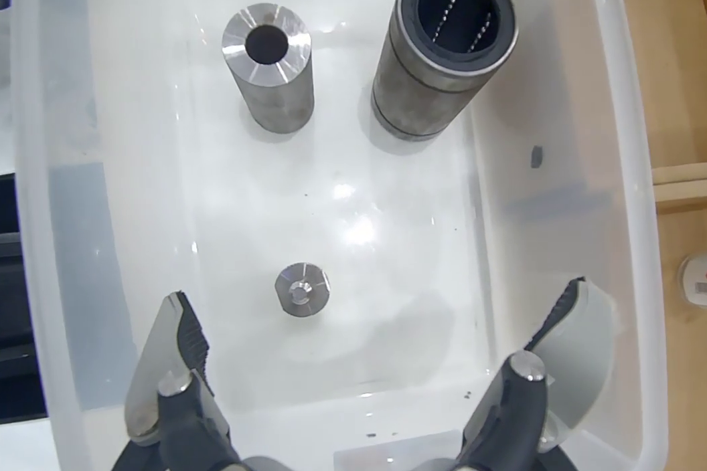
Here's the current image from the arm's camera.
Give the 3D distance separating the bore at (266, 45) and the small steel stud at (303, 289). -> Approx. 109 mm
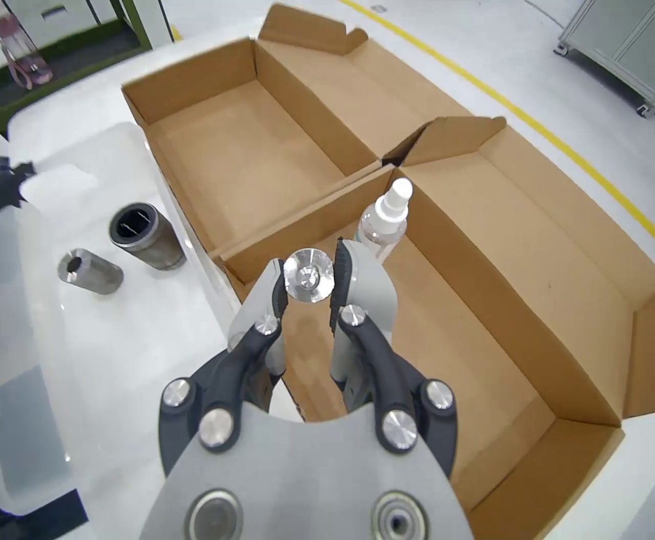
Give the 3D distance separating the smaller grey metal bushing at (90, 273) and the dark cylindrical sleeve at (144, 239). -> Approx. 79 mm
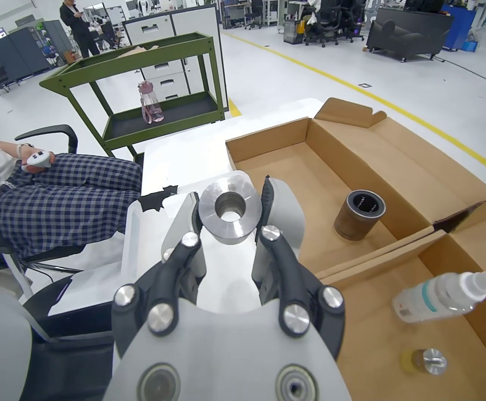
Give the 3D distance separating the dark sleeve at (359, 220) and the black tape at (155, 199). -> Approx. 309 mm
